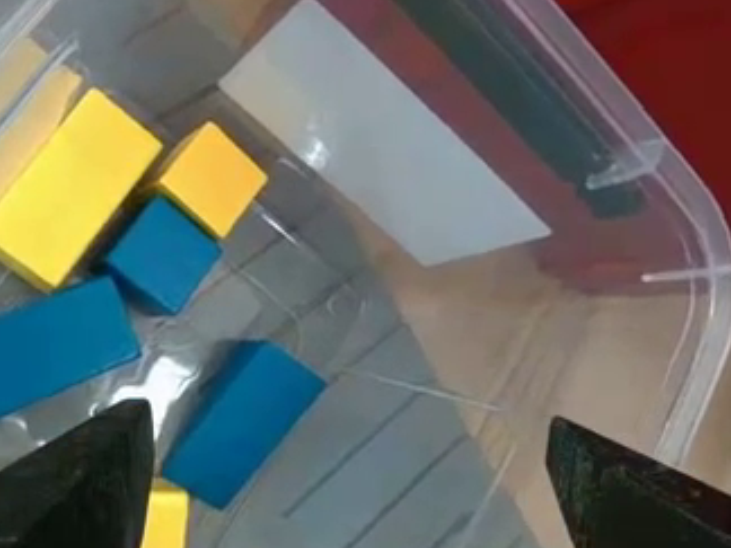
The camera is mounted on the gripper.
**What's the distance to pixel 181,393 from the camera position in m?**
0.282

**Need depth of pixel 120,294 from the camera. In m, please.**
0.264

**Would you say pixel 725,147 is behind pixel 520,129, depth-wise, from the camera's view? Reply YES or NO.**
YES

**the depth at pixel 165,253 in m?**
0.252

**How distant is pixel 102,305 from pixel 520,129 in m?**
0.144

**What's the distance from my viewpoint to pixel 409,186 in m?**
0.267

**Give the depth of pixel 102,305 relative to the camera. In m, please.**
0.239

